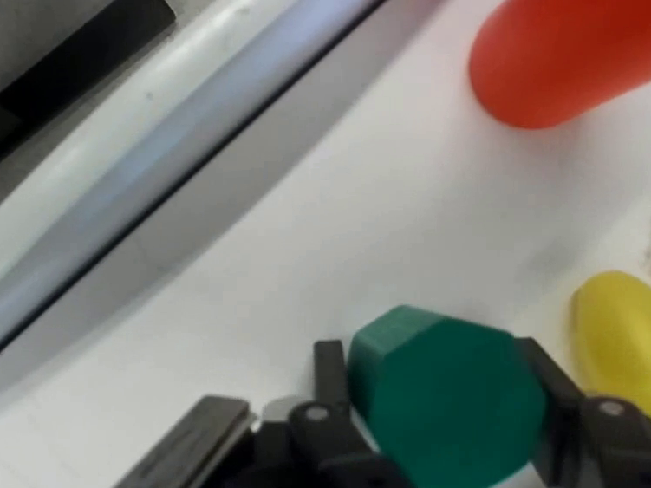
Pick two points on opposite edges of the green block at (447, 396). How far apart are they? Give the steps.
True span ≈ 4.9 cm
Endpoints: (395, 307), (499, 482)
Apparent span = sqrt((499 - 395)^2 + (482 - 307)^2) = 204 px
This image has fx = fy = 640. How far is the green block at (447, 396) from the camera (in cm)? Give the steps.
Depth = focal length * true span / apparent span = 640 * 4.9 / 204 = 15.4 cm
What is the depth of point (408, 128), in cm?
17.4
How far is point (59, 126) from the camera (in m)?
0.980
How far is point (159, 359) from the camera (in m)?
0.169
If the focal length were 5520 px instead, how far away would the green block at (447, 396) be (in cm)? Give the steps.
Depth = focal length * true span / apparent span = 5520 * 4.9 / 204 = 132.6 cm
